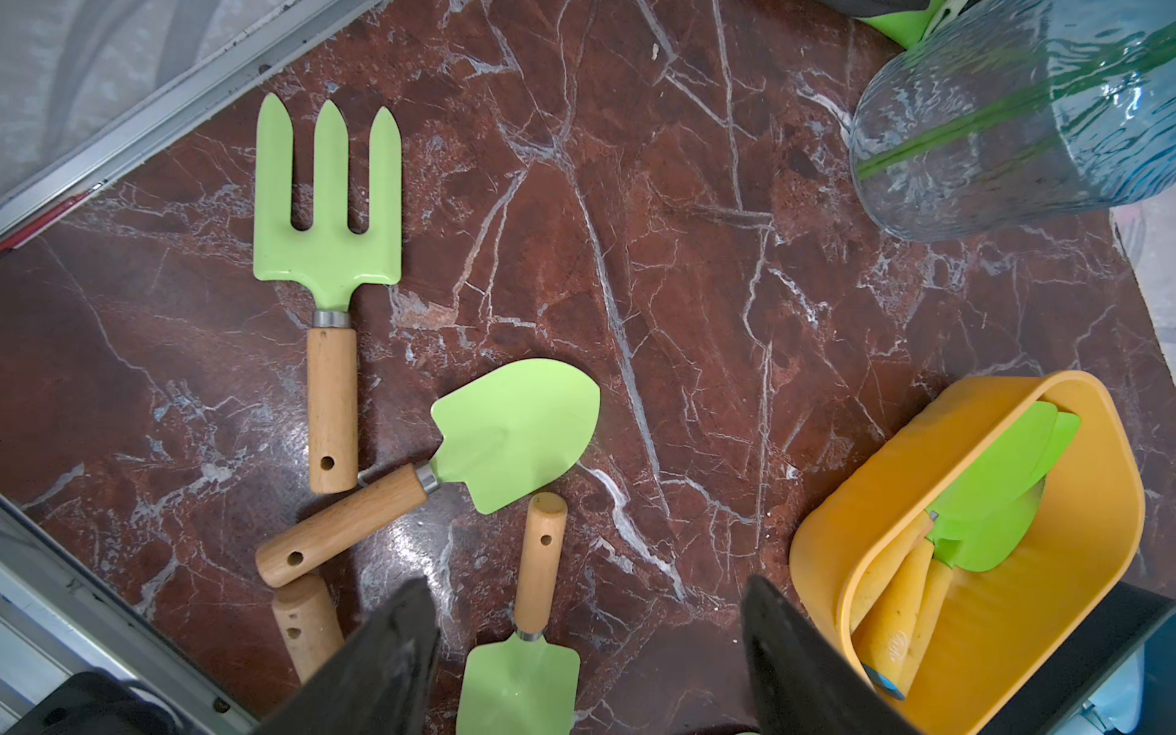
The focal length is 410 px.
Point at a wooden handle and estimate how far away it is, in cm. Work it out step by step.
Pixel: (541, 560)
Edge pixels: (527, 633), (551, 492)
Size in pixels = sqrt((551 - 527)^2 + (633 - 492)^2) = 143 px
True size ≈ 8.7 cm
Depth = focal length * true size / size in pixels = 410 * 8.7 / 143 = 24.9 cm
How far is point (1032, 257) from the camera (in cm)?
33.8
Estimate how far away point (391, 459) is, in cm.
24.3
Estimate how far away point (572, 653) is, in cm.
27.8
